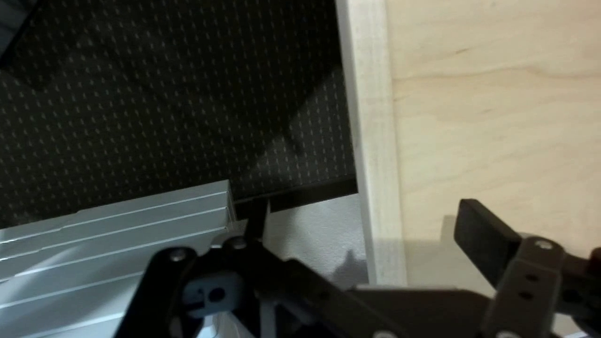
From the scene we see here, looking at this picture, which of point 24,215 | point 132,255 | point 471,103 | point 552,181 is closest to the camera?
point 471,103

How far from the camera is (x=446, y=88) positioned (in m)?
0.184

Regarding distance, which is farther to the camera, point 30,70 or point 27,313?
point 30,70

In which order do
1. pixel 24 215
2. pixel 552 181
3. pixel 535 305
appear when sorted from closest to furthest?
pixel 535 305, pixel 552 181, pixel 24 215

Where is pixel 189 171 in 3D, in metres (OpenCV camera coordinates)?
(-0.282, 0.001, 0.880)

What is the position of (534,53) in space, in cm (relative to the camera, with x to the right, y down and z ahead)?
(13.0, -6.5, 19.1)

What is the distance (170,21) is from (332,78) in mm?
396

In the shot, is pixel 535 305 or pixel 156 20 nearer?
pixel 535 305

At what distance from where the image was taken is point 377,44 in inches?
6.46

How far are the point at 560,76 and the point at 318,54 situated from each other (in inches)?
27.08

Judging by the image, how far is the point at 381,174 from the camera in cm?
18.5

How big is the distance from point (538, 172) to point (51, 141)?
3.077 ft

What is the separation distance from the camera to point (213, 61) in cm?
80.8

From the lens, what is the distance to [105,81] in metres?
0.783

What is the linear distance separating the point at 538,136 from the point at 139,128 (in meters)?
0.819

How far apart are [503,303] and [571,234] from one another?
0.203m

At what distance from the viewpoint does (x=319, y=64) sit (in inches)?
33.37

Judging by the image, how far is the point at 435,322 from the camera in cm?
8.4

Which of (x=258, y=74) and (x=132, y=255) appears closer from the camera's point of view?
(x=132, y=255)

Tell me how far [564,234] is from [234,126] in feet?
2.411

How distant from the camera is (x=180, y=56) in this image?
0.793m

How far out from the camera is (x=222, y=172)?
895 mm

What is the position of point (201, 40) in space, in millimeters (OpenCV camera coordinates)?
(-226, -299, 789)
